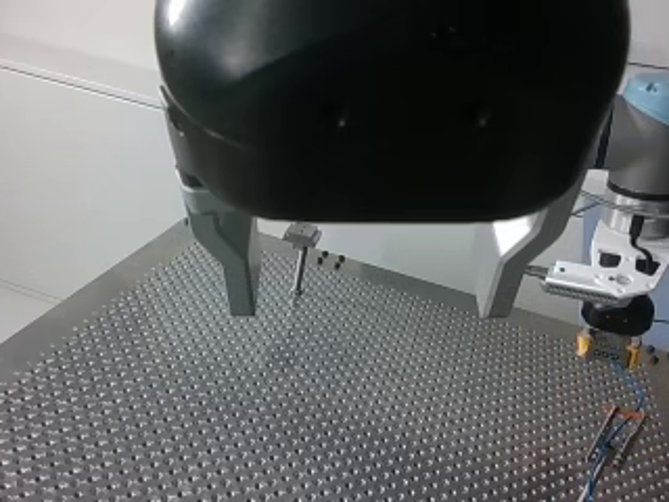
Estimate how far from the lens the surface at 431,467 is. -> about 665 mm
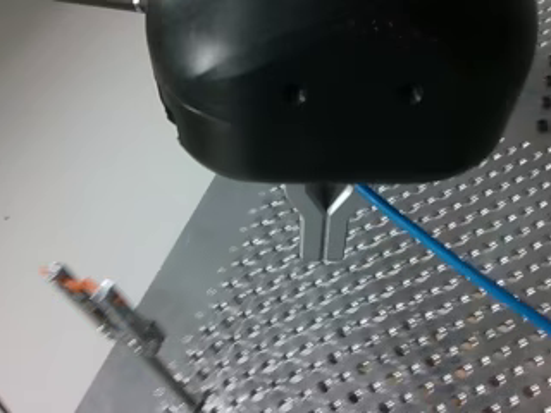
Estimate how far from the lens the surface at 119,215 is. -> about 473 mm
